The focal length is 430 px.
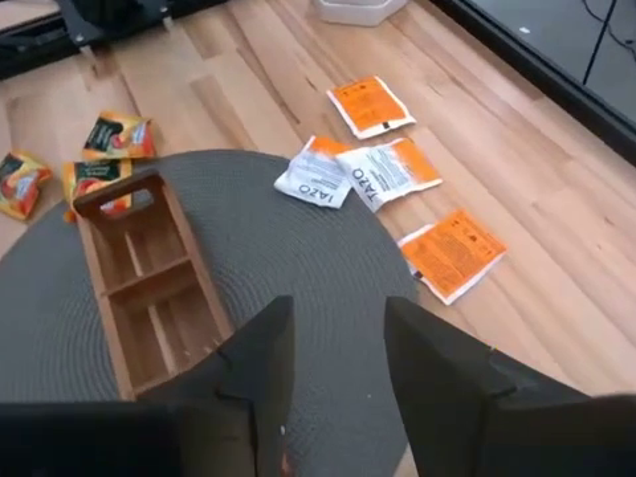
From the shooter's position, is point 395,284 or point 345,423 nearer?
point 345,423

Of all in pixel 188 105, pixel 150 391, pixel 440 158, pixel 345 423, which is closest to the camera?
pixel 150 391

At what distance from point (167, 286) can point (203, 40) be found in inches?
13.82

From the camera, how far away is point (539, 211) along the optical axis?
380 mm

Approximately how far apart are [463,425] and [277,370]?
0.101ft

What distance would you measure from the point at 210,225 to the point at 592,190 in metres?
0.345

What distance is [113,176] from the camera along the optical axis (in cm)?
41.1

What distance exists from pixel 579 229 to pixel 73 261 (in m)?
0.438

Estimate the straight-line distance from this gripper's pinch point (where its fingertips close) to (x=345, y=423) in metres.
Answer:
0.214

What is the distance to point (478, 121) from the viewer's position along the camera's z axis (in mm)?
438

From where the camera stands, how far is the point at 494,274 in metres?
0.349

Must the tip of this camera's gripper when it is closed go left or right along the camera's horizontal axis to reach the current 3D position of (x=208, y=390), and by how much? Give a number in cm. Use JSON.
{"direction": "left", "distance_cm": 2.2}

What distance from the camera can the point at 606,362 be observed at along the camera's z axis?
1.019ft

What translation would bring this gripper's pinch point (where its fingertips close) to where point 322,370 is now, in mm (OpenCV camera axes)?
(-4, 77, 204)

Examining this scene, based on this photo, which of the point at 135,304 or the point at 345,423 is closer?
the point at 345,423

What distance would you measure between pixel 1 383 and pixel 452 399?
371mm

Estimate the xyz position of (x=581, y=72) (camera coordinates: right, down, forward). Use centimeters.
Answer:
(101.4, -64.2, 167.8)

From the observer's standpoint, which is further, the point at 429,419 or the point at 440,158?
the point at 440,158

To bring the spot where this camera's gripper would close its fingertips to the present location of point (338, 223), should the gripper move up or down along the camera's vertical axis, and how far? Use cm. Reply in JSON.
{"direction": "up", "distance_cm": 3.3}

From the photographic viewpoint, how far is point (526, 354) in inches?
12.42

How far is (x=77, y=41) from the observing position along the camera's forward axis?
1.651ft

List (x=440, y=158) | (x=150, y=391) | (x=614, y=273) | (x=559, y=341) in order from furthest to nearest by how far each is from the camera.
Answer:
(x=440, y=158) → (x=614, y=273) → (x=559, y=341) → (x=150, y=391)

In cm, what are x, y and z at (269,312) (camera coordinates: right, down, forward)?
(-1.1, 1.6, 9.3)

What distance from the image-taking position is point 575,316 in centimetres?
32.9

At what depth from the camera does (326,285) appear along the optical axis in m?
0.348

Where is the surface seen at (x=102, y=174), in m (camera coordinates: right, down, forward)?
(-0.211, -0.063, 0.411)

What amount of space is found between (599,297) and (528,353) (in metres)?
0.078
